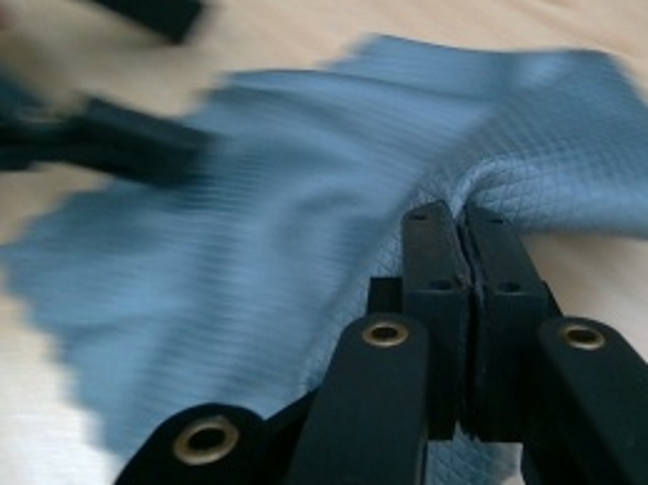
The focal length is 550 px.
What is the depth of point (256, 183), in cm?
17.7
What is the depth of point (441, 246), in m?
0.093
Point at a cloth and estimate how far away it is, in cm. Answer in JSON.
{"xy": [291, 208], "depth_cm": 17.3}
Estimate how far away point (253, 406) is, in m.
0.135
